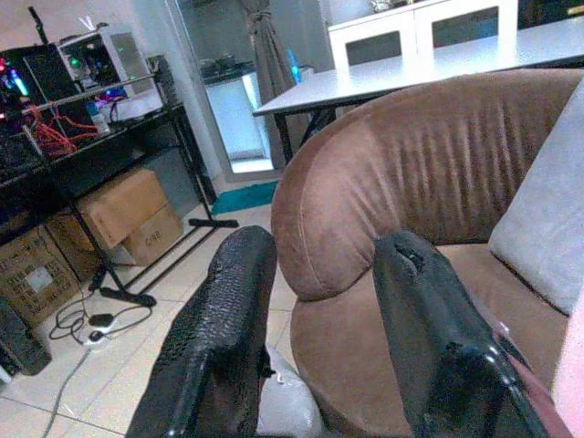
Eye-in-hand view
The actual distance between pixel (72, 377) and pixel (555, 325) is close to 146 cm.
Along the camera's viewing axis, pixel (422, 48) is 149 cm out.
The image puts pixel (36, 109) at a depth of 132 cm.
Pixel (555, 325) lies at roughly 61 cm from the camera.
In the real scene, pixel (545, 289) and pixel (422, 48) are separated by 117 cm, point to point.
Measured from the camera, pixel (471, 236) is 87 cm away.
